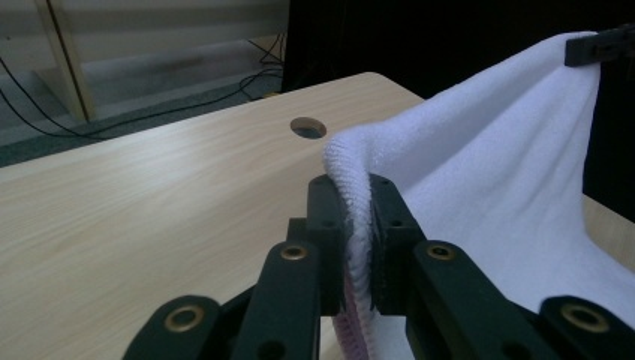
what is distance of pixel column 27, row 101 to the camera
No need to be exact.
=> Its depth is about 128cm.
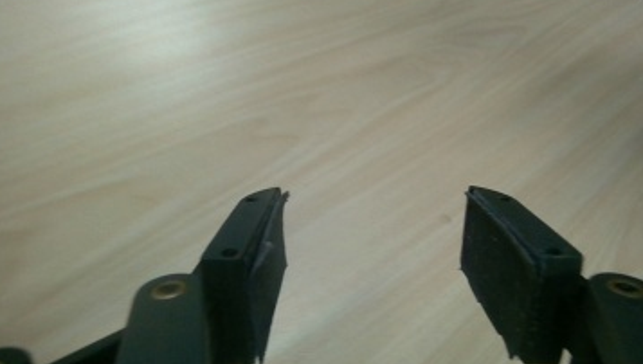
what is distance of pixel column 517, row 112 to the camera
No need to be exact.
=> Its depth is about 27cm.
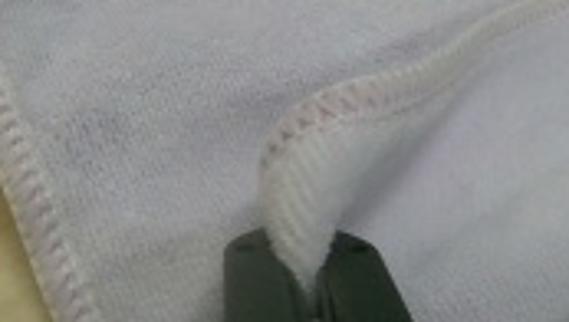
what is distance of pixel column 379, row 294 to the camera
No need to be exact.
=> Its depth is about 9cm.
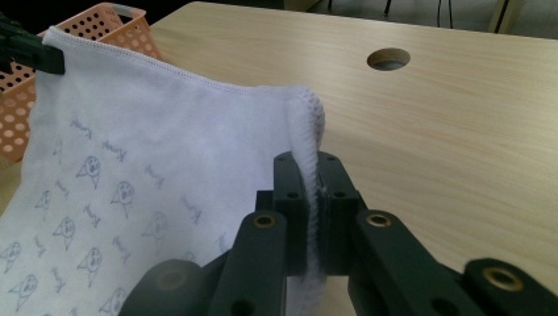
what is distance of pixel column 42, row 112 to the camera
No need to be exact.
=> Its depth is about 27cm.
